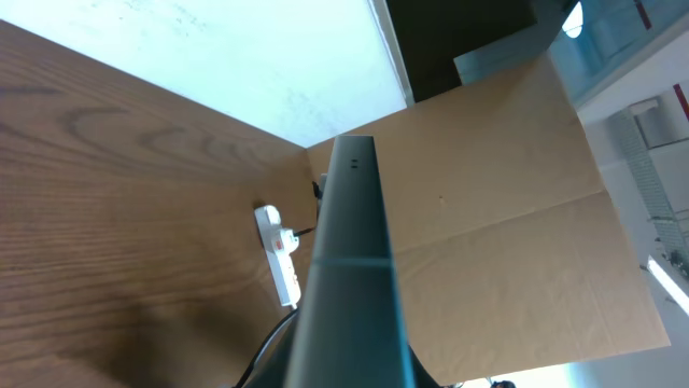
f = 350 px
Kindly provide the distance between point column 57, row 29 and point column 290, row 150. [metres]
0.675 metres
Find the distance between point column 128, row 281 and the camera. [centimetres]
40.1 centimetres
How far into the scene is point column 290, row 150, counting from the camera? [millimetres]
1051 millimetres
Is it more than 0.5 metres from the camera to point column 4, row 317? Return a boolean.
False
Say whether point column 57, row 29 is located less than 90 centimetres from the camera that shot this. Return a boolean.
True
